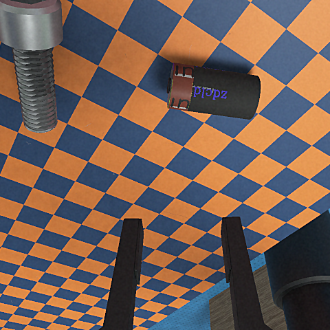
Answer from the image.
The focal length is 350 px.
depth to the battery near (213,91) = 0.191 m
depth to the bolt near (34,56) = 0.182 m
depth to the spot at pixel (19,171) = 0.275 m
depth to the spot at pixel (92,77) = 0.215 m
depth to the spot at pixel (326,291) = 0.340 m
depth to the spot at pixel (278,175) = 0.269 m
